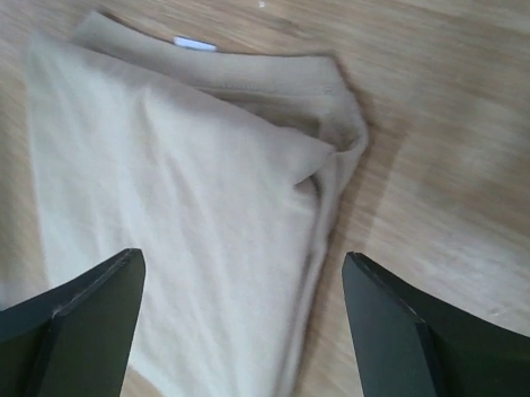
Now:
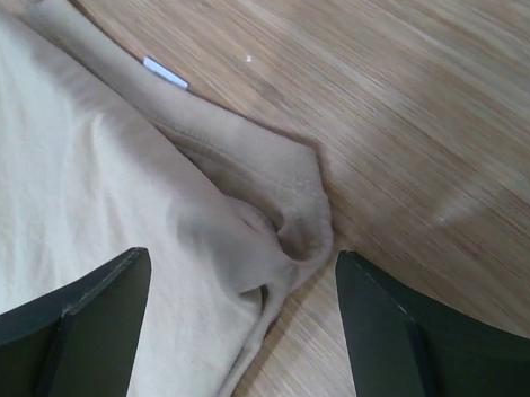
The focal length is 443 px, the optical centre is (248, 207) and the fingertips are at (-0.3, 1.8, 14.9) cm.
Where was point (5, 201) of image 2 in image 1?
[83, 201]
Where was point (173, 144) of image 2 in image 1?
[215, 97]
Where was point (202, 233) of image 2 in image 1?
[255, 155]
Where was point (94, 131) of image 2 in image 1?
[146, 103]
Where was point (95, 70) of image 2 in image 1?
[137, 62]
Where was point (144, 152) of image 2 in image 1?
[192, 105]
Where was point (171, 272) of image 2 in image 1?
[235, 202]
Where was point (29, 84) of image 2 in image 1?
[85, 86]
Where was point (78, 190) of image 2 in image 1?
[141, 160]
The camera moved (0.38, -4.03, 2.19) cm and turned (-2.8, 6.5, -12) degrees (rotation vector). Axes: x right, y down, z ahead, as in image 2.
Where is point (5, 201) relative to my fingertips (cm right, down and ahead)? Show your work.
Match in image 1: (83, 201)
Lens distortion: small
Without the rotation = (83, 201) rotated by (2.8, -6.5, 12) degrees = (30, 137)
Disparity in y = 137 - 201 = -64 px
Pixels from centre = 137 - 207 = -70 px
Depth = (focal length · move down - pixels from centre · move ahead) / disparity = (443 · (-4.03) - (-70) · 2.19) / (-64) = (-1785.29 - (-153.3)) / (-64) = -1631.99 / (-64) = 25.5 cm
Right of the camera ≈ -14.1 cm
Down from the camera ≈ -0.3 cm
Offset = (right, down, depth) - fingertips = (-14.1, -0.3, 25.5) - (-0.3, 1.8, 14.9) = (-13.8, -2.1, 10.6) cm
Between the fingers? no
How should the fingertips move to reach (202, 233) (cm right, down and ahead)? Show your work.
Match in image 1: (255, 155)
Lens distortion: small
Without the rotation = (255, 155) rotated by (2.8, -6.5, 12) degrees = (218, 130)
Disparity in y = 130 - 233 = -103 px
Pixels from centre = 130 - 207 = -77 px
Depth = (focal length · move down - pixels from centre · move ahead) / disparity = (443 · (-4.03) - (-77) · 2.19) / (-103) = (-1785.29 - (-168.63)) / (-103) = -1616.66 / (-103) = 15.7 cm
Right of the camera = (x - centre x) · depth / focal length = (202 - 248) · 15.7 / 443 = -1.6 cm
Down from the camera = (y - centre y) · depth / focal length = (233 - 207) · 15.7 / 443 = 0.9 cm
Offset = (right, down, depth) - fingertips = (-1.6, 0.9, 15.7) - (-0.3, 1.8, 14.9) = (-1.3, -0.9, 0.8) cm
Between the fingers? maybe
